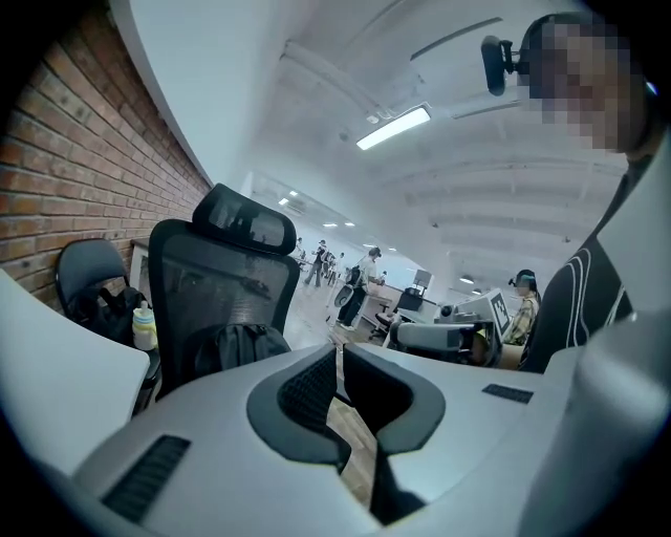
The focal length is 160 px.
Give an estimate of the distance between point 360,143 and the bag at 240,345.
Roughly 2.62 metres.
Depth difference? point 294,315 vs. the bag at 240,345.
Roughly 2.27 metres.
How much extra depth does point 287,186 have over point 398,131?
Roughly 1.20 metres.
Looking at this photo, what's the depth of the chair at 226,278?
Roughly 0.44 metres.
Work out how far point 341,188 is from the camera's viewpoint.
Roughly 3.16 metres.
